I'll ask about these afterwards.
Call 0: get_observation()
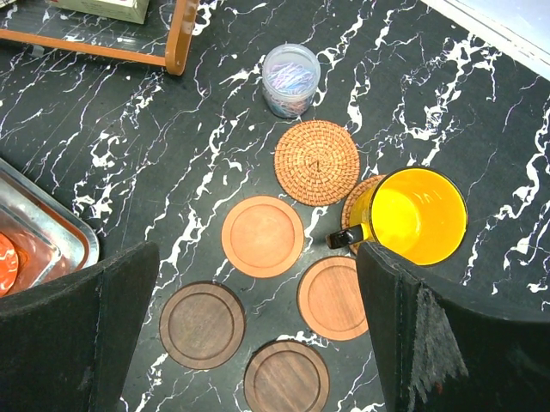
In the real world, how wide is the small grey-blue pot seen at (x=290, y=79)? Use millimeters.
57 millimeters
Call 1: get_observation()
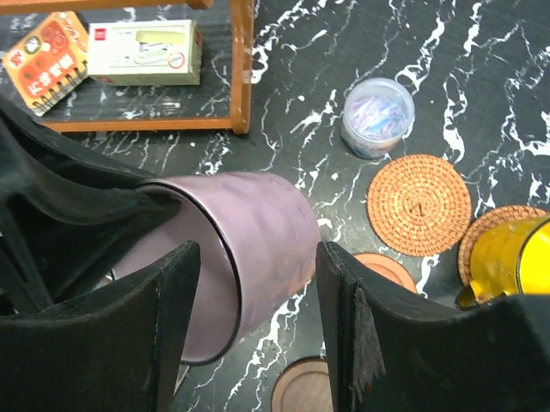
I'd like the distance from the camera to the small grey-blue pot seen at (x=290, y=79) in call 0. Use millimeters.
345 millimeters
